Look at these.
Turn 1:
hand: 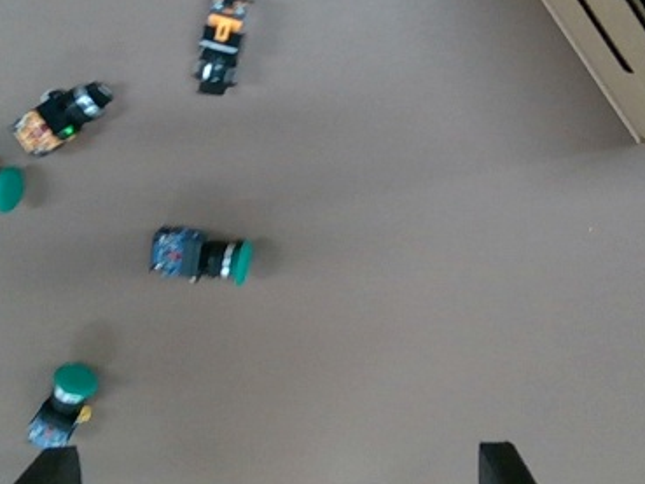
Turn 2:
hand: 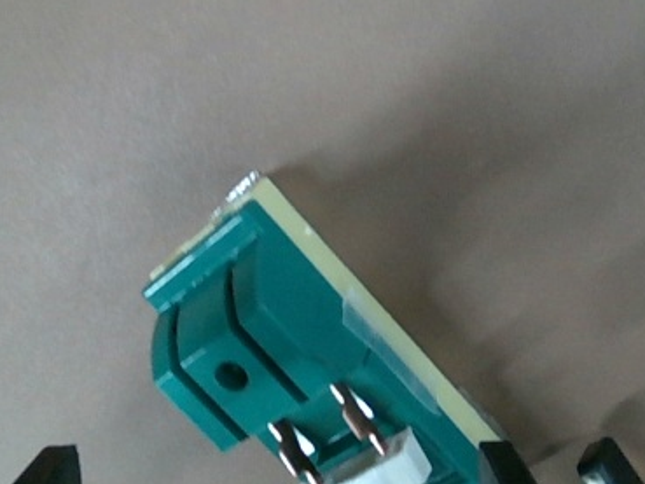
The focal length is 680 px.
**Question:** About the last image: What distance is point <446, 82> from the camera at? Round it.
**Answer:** Approx. 17 cm

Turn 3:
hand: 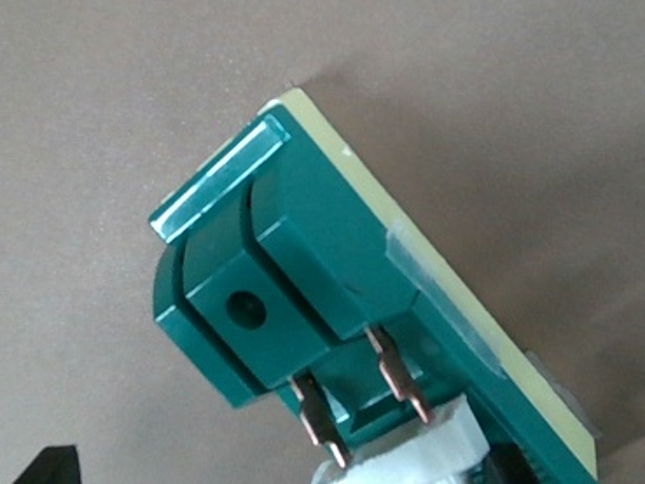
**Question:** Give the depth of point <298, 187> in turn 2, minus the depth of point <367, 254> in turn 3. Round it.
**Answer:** 5 cm

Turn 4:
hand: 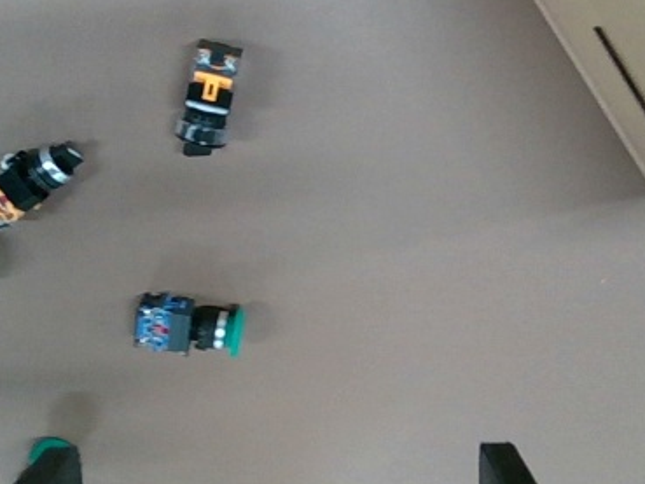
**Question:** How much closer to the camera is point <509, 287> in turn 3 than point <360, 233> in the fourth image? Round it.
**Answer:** 35 cm

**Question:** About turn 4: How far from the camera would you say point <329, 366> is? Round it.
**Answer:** Approx. 56 cm

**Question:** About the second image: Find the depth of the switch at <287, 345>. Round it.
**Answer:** Approx. 16 cm

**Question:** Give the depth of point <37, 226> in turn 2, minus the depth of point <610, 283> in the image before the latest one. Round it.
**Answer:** 6 cm

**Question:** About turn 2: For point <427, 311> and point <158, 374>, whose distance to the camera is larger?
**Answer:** Point <427, 311>

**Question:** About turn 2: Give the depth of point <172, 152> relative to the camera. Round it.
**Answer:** Approx. 20 cm

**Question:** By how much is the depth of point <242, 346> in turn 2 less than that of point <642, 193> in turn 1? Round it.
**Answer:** 40 cm

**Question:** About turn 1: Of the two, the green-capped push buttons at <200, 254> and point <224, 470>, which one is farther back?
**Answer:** Point <224, 470>

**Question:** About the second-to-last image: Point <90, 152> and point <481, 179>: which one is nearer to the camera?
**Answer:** Point <481, 179>

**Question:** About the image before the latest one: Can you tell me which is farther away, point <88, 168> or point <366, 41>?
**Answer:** Point <88, 168>

